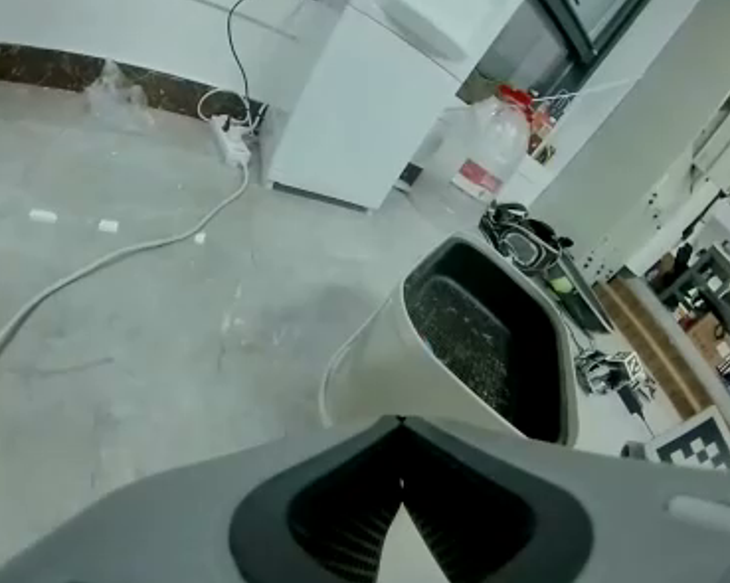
1. distance from camera to the spot at 661,380?
128.6 centimetres
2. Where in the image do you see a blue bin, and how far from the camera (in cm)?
Not found
3. Need depth of the bin at 489,348 from the camera.
35.8 centimetres
